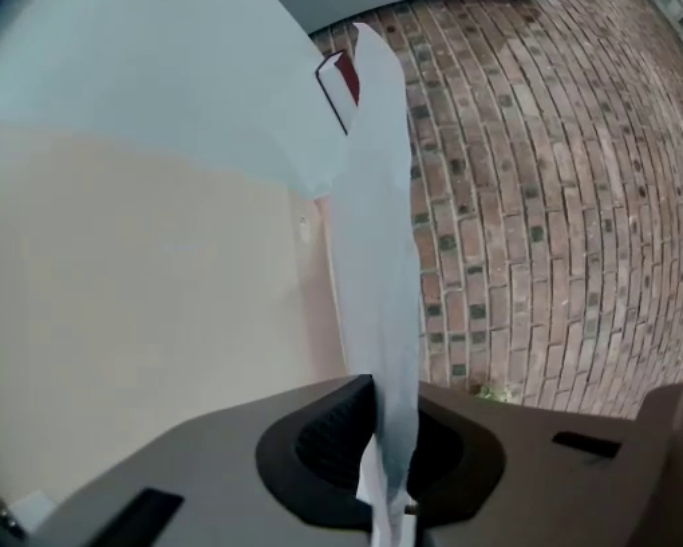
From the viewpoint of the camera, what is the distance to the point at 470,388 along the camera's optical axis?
0.517m

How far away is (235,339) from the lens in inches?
5.50

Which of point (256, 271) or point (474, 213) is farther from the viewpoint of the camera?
point (474, 213)

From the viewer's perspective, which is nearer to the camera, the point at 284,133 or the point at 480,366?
the point at 284,133

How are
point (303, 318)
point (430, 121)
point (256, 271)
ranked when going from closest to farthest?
point (256, 271) < point (303, 318) < point (430, 121)

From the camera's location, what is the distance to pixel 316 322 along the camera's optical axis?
0.759 ft

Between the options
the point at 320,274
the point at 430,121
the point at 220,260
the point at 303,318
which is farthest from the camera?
the point at 430,121

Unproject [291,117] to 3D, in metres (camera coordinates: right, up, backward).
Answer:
(-0.072, 0.208, -0.234)

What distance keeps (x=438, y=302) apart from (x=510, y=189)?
1.218 ft

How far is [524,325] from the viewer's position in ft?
1.404

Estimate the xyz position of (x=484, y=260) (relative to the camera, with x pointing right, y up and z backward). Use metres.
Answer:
(0.377, 0.036, -0.460)

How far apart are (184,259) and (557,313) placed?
2.505 feet

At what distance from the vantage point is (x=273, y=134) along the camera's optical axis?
0.203 meters

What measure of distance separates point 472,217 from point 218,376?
585 millimetres

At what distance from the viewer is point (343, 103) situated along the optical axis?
1.129 ft

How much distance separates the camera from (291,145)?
23.1cm

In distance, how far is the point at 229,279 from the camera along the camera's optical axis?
145 mm

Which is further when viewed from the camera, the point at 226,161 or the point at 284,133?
the point at 284,133

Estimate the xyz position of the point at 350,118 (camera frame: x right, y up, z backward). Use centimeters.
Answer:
(1.0, 32.8, -37.2)

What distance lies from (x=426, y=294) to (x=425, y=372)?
264 millimetres

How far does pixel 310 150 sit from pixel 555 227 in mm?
616

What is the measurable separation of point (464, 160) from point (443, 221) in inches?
7.12

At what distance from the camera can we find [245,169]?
6.58 inches
